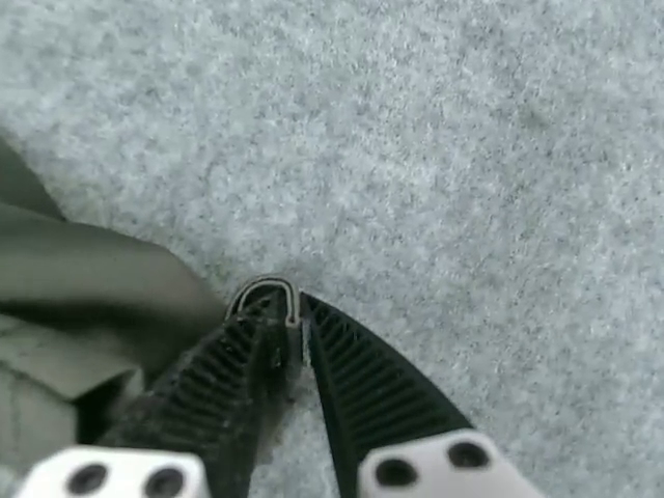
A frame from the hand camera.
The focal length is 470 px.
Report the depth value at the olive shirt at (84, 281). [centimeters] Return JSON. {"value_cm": 11.4}
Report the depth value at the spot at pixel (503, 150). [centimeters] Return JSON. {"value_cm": 15.5}
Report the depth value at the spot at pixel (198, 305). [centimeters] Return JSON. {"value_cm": 12.5}
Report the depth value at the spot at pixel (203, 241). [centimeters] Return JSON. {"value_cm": 13.3}
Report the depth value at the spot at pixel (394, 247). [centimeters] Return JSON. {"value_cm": 14.8}
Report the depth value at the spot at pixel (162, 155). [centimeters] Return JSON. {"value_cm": 13.0}
